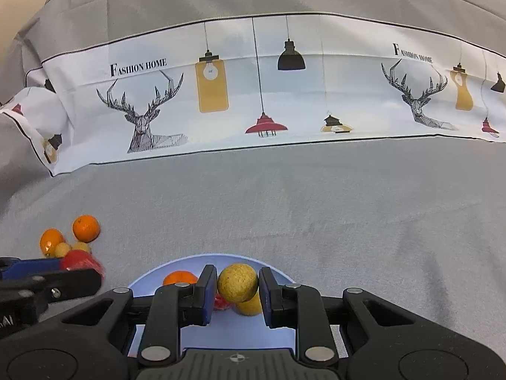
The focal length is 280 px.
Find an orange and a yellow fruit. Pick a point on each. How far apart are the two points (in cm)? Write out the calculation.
Orange: pixel (87, 228), depth ≈ 33.0 cm
Yellow fruit: pixel (237, 279), depth ≈ 12.8 cm
Gap in the image plane ≈ 20.0 cm
Depth gap = 33.0 - 12.8 = 20.2 cm
Total distance = sqrt(gap in the image plane^2 + depth gap^2) = sqrt(20.0^2 + 20.2^2) = 28.4 cm
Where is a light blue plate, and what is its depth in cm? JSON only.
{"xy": [229, 329], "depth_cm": 23.6}
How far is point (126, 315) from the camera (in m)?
0.079
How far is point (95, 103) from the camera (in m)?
0.520
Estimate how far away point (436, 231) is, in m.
0.290
